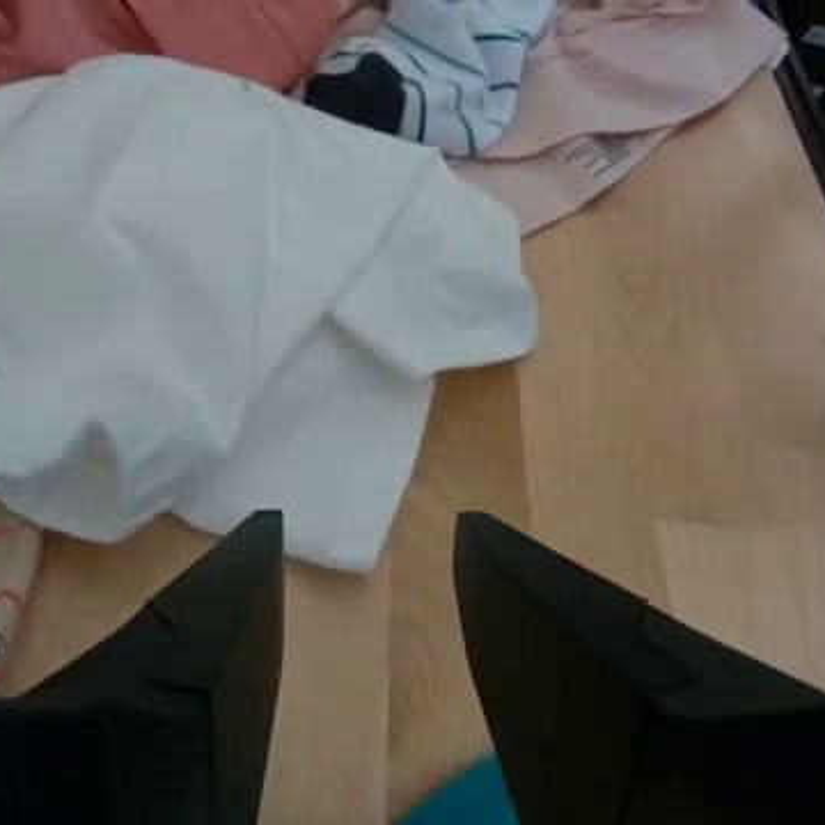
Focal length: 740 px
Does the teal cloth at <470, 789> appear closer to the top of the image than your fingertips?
no
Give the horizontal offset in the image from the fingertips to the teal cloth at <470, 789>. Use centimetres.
2.9 centimetres right
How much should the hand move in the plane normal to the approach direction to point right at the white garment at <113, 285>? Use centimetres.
5.8 centimetres left and 2.4 centimetres up
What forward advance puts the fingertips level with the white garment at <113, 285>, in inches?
3.4 inches
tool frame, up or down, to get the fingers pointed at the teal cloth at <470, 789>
down
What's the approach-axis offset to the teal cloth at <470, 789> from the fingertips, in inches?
1.6 inches
